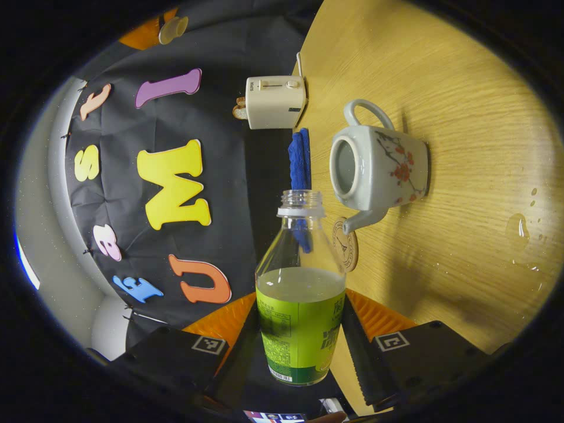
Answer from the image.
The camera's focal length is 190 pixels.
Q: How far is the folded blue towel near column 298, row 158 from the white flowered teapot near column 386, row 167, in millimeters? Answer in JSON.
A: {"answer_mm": 356}
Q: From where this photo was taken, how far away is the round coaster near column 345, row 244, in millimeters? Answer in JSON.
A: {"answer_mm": 236}
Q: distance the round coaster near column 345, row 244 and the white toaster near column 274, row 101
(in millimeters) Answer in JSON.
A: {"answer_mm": 369}
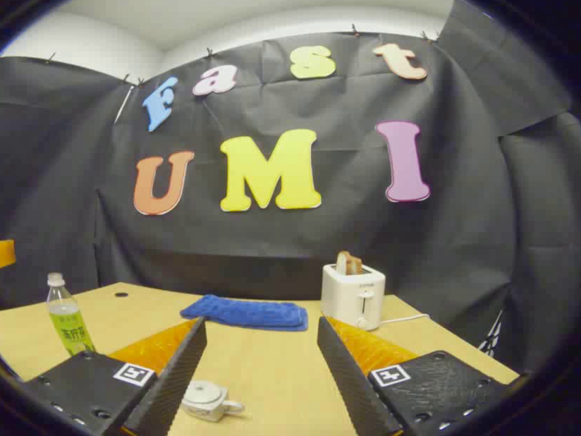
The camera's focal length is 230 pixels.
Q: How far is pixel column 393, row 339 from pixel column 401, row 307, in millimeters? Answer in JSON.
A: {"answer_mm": 205}
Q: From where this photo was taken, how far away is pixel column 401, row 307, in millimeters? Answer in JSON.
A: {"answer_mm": 586}
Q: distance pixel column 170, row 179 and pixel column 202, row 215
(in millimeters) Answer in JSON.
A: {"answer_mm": 247}
